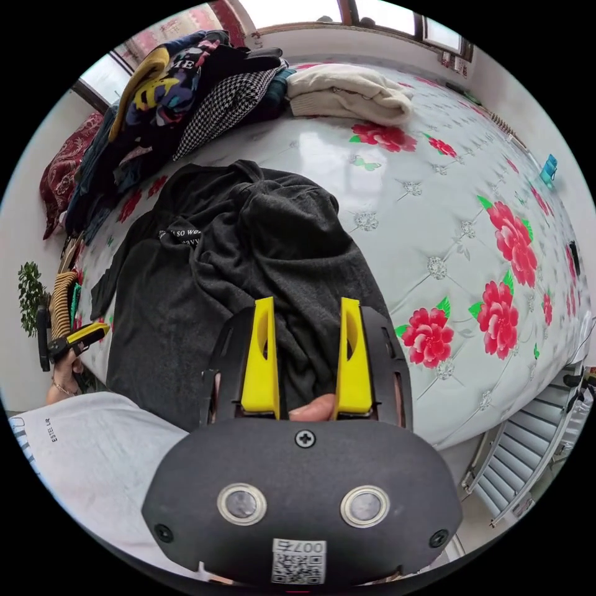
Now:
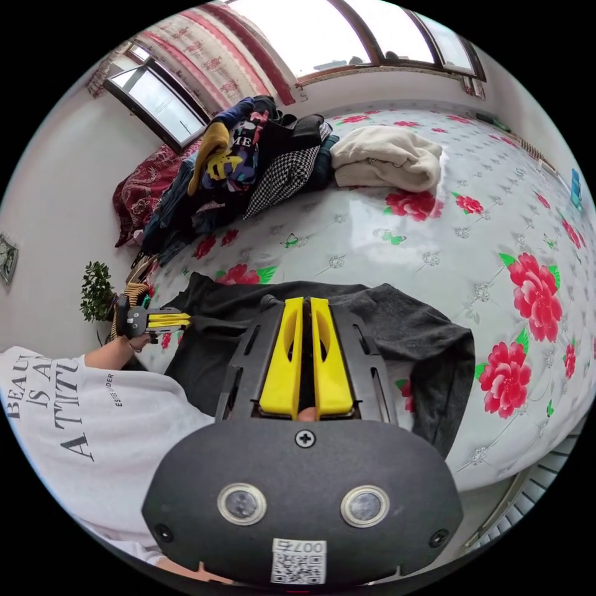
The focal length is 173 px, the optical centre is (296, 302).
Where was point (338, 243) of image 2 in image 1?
[295, 168]
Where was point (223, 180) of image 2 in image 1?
[152, 112]
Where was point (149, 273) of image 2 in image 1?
[77, 258]
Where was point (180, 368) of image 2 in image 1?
[121, 366]
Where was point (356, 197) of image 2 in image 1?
[315, 125]
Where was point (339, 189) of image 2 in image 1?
[294, 118]
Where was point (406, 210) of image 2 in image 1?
[377, 140]
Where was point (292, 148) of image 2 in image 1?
[242, 71]
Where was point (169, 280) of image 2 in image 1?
[95, 257]
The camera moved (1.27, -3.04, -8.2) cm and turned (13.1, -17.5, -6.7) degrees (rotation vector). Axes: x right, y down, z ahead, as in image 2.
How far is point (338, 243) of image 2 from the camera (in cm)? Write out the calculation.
Match in image 1: (295, 168)
Lens distortion: too large to triangulate
Estimated depth: about 34.0 cm
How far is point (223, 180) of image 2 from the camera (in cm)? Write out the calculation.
Match in image 1: (152, 112)
Lens distortion: too large to triangulate
Estimated depth: about 37.6 cm
